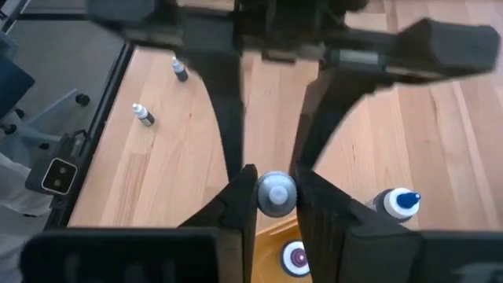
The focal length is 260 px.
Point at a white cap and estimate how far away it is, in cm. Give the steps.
Location: (401, 212)
Endpoints: (402, 188), (402, 218)
Size in the image = 218 − 188 = 30 px
True size ≈ 2.9 cm
Distance = focal length × true size ÷ size in the image = 260 × 2.9 ÷ 30 = 25.1 cm
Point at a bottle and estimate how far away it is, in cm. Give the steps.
Location: (142, 113)
Endpoints: (133, 104), (152, 124)
Size in the image = √((152 − 133)² + (124 − 104)²) = 28 px
True size ≈ 4.4 cm
Distance = focal length × true size ÷ size in the image = 260 × 4.4 ÷ 28 = 40.9 cm
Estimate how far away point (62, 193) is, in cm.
35.4
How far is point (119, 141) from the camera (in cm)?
40.9
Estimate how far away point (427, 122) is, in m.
0.376
